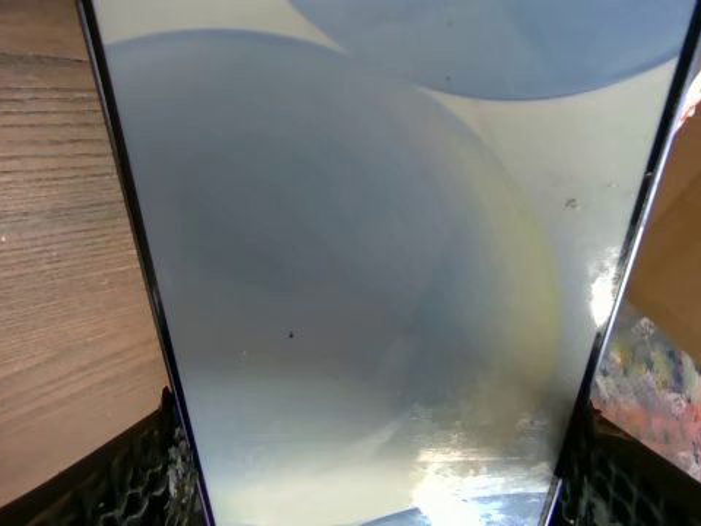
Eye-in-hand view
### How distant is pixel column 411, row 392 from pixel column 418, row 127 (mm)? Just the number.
46

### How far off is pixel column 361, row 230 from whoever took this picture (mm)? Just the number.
68

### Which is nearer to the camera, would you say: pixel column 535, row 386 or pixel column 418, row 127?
pixel column 418, row 127

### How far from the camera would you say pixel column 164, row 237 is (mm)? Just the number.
68

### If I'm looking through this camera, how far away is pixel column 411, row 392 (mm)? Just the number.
83

